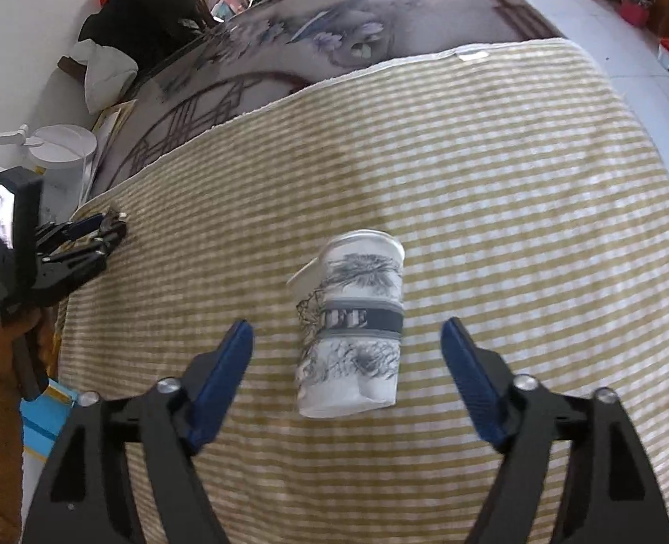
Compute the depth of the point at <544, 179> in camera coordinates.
6.1 inches.
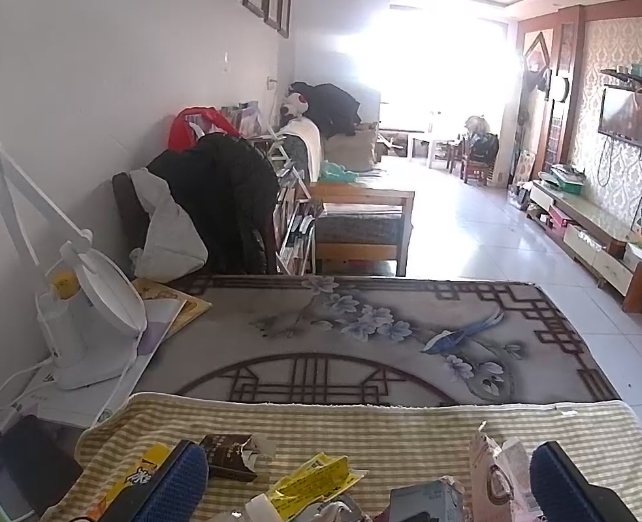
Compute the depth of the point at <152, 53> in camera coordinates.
34.5 inches.
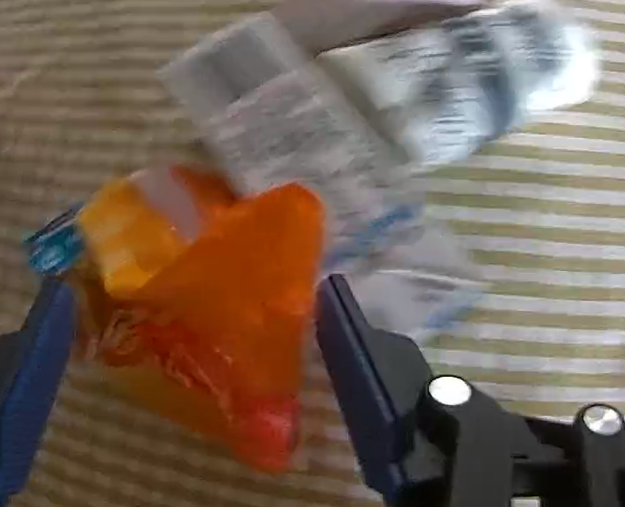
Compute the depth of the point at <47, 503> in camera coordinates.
7.5 inches.
